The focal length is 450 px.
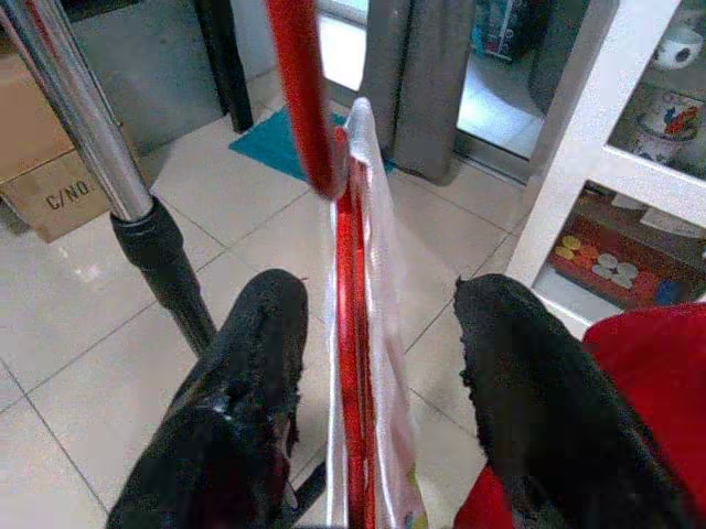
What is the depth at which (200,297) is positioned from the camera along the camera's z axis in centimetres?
28.2

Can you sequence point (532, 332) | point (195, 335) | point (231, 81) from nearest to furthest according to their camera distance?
point (532, 332)
point (195, 335)
point (231, 81)

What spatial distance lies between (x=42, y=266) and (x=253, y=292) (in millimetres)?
1213

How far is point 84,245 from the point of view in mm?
1093

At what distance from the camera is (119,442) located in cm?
81.6

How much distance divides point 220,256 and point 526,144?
0.888 meters

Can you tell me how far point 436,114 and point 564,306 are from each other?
50.4cm

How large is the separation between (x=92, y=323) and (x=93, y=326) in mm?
10

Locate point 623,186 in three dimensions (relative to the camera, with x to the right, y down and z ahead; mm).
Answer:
(377, -106, 620)

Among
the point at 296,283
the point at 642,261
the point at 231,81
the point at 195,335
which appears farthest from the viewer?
the point at 231,81

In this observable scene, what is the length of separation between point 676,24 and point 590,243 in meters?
0.410

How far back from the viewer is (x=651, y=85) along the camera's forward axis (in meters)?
0.569

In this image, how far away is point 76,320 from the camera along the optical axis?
967 millimetres

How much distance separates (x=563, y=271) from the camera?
897mm

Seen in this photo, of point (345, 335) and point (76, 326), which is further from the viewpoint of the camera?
point (76, 326)

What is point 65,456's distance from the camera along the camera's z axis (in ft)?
2.643

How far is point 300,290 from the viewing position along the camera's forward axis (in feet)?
0.335

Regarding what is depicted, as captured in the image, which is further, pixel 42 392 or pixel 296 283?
pixel 42 392

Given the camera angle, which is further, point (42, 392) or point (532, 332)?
point (42, 392)

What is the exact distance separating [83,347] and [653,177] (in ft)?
3.520

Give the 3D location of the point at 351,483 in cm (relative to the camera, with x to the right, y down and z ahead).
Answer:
(-0.1, 5.0, 9.9)

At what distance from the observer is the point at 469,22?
0.874 metres

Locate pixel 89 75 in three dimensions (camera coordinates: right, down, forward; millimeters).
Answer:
(-104, -73, 171)
